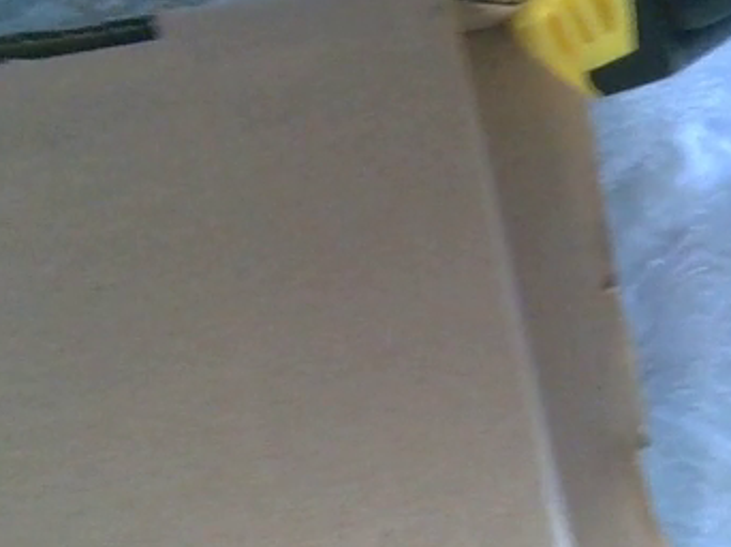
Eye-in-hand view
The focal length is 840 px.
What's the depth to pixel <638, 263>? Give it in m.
0.248
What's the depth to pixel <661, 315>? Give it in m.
0.250
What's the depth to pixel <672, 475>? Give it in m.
0.251
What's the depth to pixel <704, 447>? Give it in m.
0.255
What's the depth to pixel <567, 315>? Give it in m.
0.234
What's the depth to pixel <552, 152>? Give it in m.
0.229
